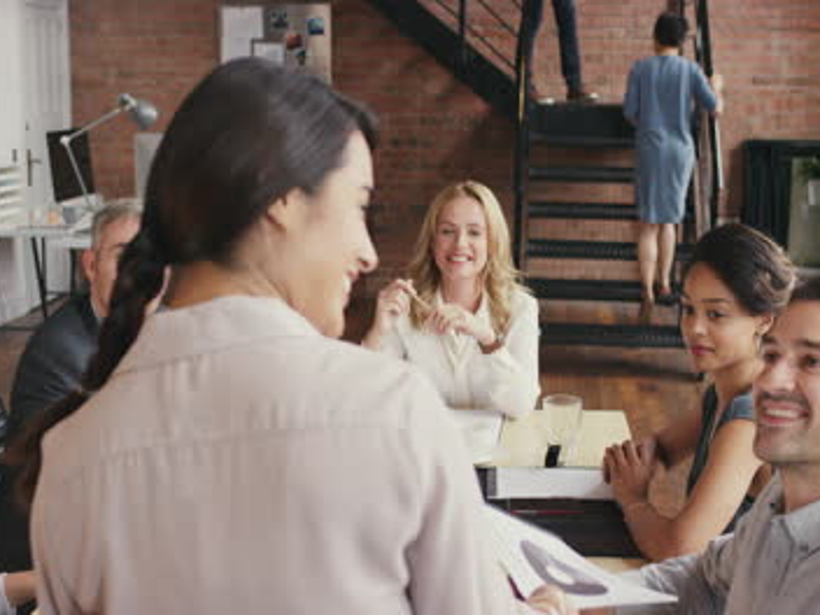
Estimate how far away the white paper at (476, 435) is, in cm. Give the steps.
Edges: (478, 409), (478, 464)
Real size: about 12.8 cm
Size in the image = 464 - 409 = 55 px
Focal length: about 1270 px
Depth = focal length * real size / size in the image = 1270 * 12.8 / 55 = 295.6 cm
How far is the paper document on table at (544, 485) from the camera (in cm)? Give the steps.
Edges: (481, 482), (606, 483)
Real size: about 24.5 cm
Size in the image = sqrt((606 - 481)^2 + (483 - 482)^2) = 125 px
Depth = focal length * real size / size in the image = 1270 * 24.5 / 125 = 248.9 cm
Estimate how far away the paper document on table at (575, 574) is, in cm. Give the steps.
Edges: (486, 508), (676, 602)
Real size: about 28.0 cm
Size in the image = sqrt((676 - 486)^2 + (602 - 508)^2) = 212 px
Depth = focal length * real size / size in the image = 1270 * 28.0 / 212 = 167.7 cm
